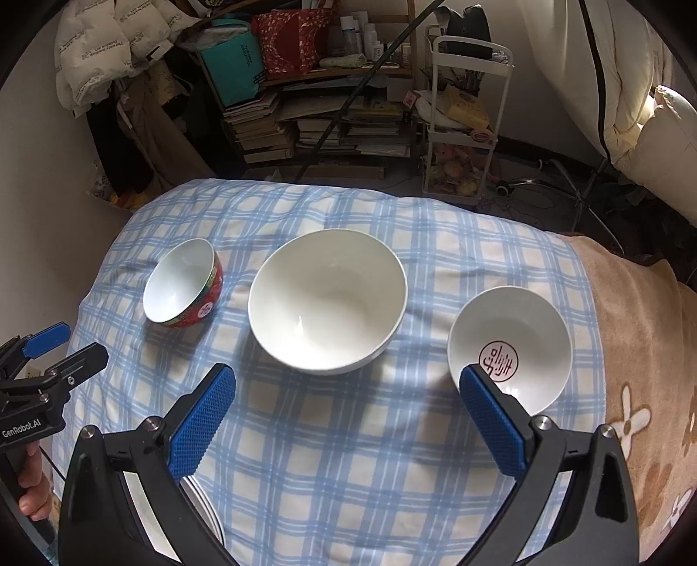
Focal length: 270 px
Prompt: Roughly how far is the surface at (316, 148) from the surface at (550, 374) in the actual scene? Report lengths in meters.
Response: 0.869 metres

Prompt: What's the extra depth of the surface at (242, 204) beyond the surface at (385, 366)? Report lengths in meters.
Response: 0.124 metres

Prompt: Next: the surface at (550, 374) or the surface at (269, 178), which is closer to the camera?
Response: the surface at (550, 374)

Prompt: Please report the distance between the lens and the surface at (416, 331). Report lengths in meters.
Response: 0.248 metres

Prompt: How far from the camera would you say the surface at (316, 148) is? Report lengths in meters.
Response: 0.799 metres

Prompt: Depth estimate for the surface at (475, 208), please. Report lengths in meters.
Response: 0.818 metres

